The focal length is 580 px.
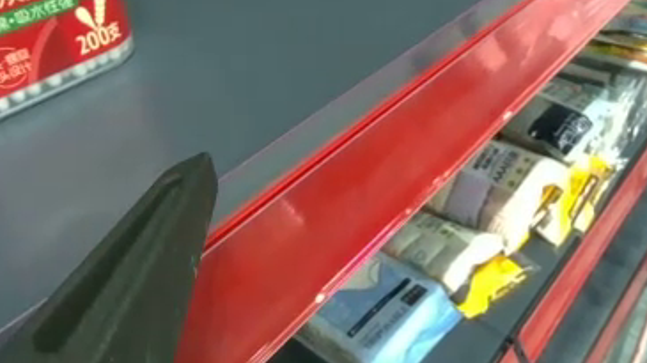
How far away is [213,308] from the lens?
15.4cm

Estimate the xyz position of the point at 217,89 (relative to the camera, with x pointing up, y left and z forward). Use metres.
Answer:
(0.030, 0.034, 0.200)

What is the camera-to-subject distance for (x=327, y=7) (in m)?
0.24

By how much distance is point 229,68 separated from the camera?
210mm

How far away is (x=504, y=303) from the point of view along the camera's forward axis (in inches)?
24.57

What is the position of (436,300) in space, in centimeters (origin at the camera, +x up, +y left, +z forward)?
(-12.4, -11.7, 58.9)

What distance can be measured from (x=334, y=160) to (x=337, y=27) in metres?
0.07

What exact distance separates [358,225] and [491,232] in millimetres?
504

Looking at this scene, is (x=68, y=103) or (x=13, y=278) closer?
(x=13, y=278)

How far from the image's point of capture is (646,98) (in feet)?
2.73

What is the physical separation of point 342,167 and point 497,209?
0.52 metres

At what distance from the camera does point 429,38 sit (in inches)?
8.35

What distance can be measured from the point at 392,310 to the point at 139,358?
50.3cm

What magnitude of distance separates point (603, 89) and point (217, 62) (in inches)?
29.47

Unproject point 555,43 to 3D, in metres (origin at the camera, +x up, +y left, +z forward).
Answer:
(0.064, -0.108, 0.262)

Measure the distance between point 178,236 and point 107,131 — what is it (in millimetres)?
88

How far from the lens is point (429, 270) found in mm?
611

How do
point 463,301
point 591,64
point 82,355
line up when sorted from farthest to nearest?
point 591,64 > point 463,301 > point 82,355

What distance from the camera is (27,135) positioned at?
191mm

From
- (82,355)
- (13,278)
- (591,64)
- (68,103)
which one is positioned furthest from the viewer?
(591,64)

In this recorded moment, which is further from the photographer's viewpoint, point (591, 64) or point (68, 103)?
point (591, 64)

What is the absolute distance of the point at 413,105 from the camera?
200 millimetres

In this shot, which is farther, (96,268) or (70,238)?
(70,238)
